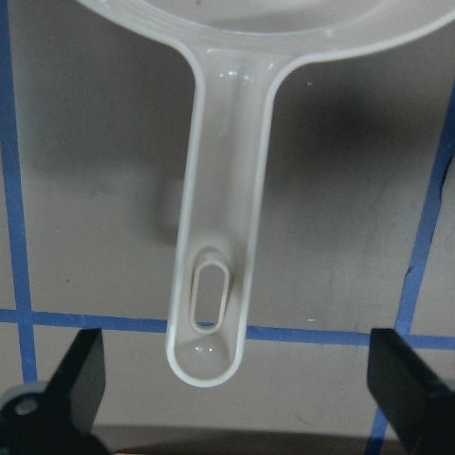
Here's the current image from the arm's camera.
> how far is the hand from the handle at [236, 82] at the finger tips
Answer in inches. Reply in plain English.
Looks like 4.9 in.
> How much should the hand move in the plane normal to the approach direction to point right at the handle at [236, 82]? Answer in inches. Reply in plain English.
Go 0.1 in to the right and 3.7 in up.
